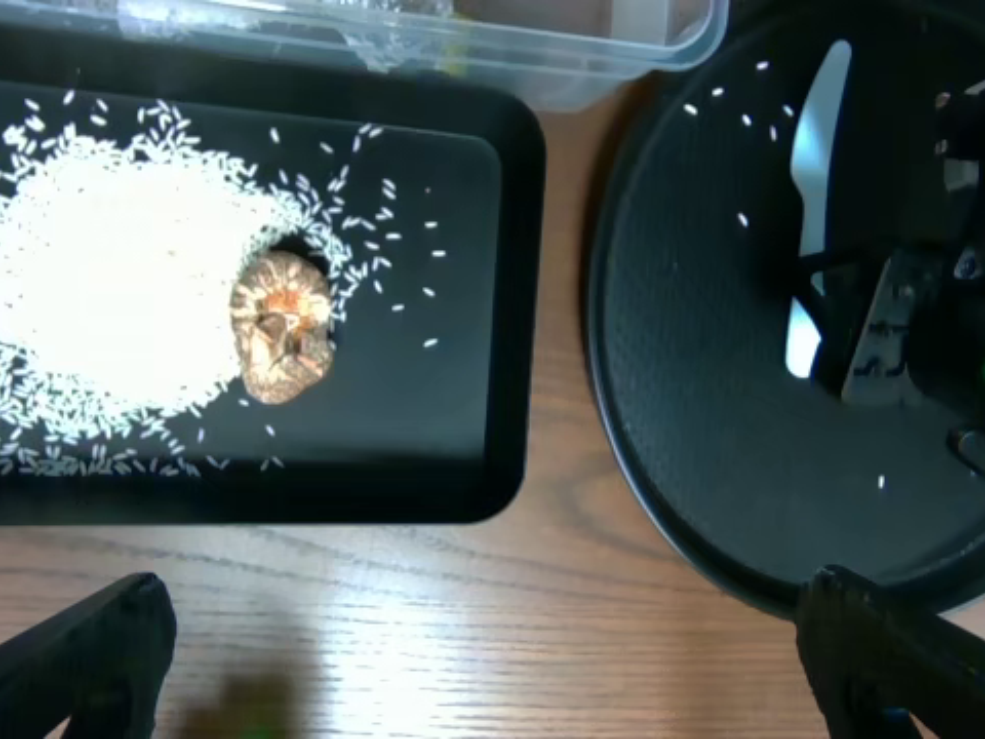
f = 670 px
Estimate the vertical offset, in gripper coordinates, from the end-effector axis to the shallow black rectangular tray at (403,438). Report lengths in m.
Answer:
The up/down move of the end effector in its own frame that lines it up with the shallow black rectangular tray at (403,438) is 0.100 meters down.
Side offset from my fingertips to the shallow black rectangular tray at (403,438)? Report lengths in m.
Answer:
The horizontal offset in the image from the tool tip to the shallow black rectangular tray at (403,438) is 0.041 meters to the left.
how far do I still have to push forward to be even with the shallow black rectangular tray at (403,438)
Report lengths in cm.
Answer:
To be level with the shallow black rectangular tray at (403,438), the gripper must still advance 20.5 centimeters.
